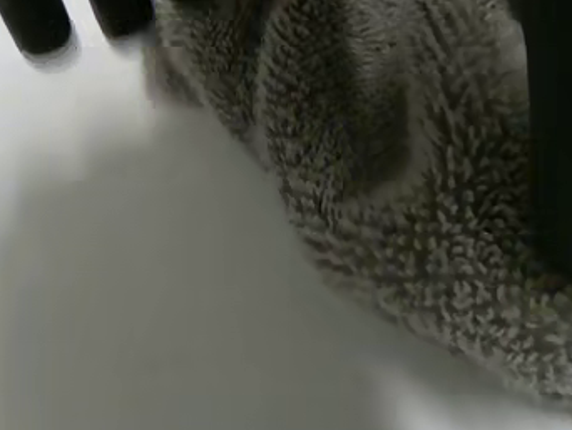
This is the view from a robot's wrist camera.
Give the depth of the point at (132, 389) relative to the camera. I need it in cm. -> 25.5 centimeters
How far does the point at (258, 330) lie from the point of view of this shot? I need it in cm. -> 26.8 centimeters
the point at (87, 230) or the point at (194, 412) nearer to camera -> the point at (194, 412)
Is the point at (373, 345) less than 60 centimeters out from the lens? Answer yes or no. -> yes
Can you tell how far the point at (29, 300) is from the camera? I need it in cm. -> 27.6 centimeters
